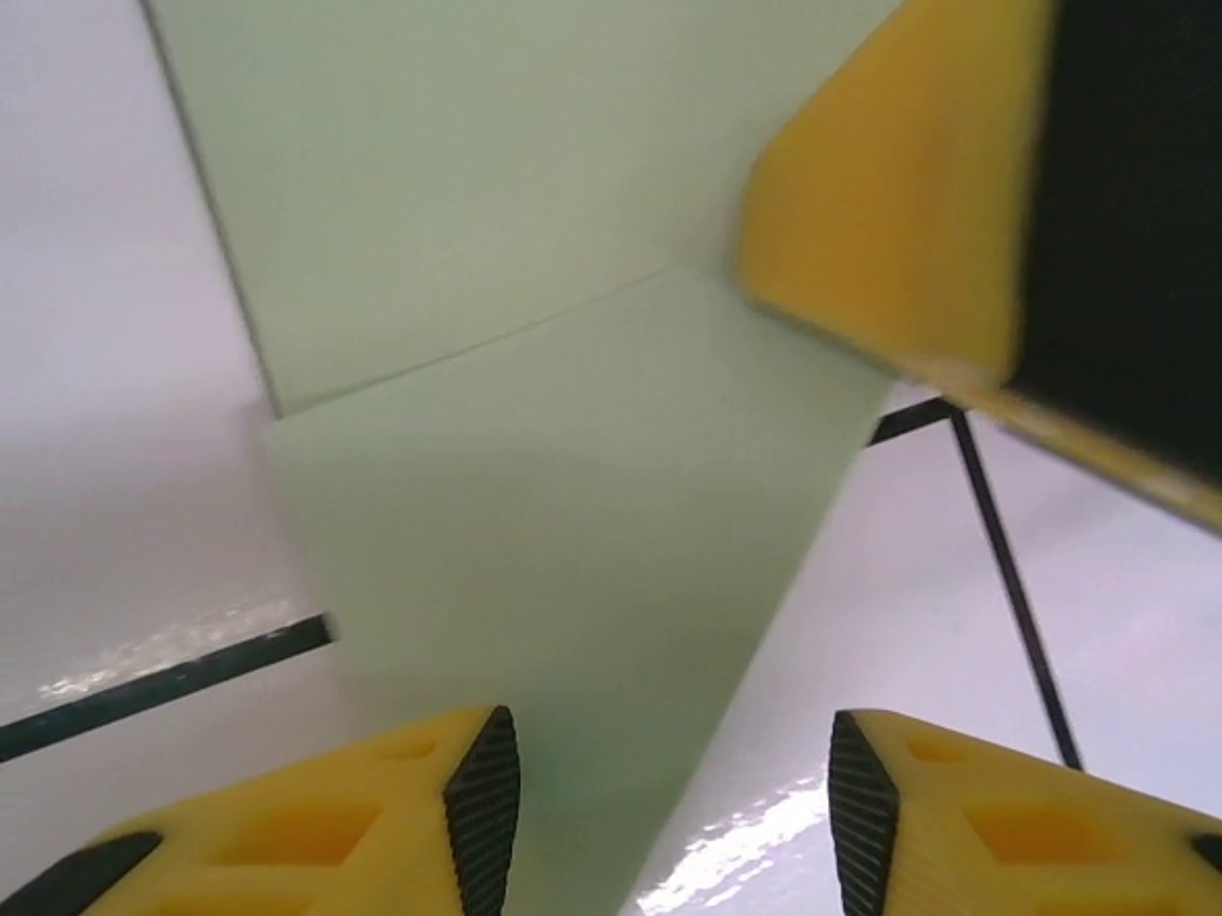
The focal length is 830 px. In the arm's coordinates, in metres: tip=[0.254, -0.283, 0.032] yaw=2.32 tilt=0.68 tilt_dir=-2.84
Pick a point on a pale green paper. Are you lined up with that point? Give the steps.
Pale green paper: pixel (565, 359)
Going straight down, the gripper lands at: (614, 709)
Error right in the picture ≈ -0.008 m
Error up in the picture ≈ 0.050 m
Picture right, in the arm's axes = (cos(yaw), sin(yaw)) = (cos(2.32), sin(2.32)) = (-0.681, 0.732)
Picture up, in the arm's axes = (-sin(yaw), cos(yaw)) = (-0.732, -0.681)
Move = error right · picture right + error up · picture up = -0.008 · (-0.681, 0.732) + 0.050 · (-0.732, -0.681) = (-0.031, -0.040) m
New position = tip + move = (0.254, -0.283) + (-0.031, -0.040) = (0.223, -0.323) m
Length of the move = √((-0.031)² + (-0.040)²) = 0.051 m
Lined up (within 0.02 m)? 0.051 ≥ 0.02, so no
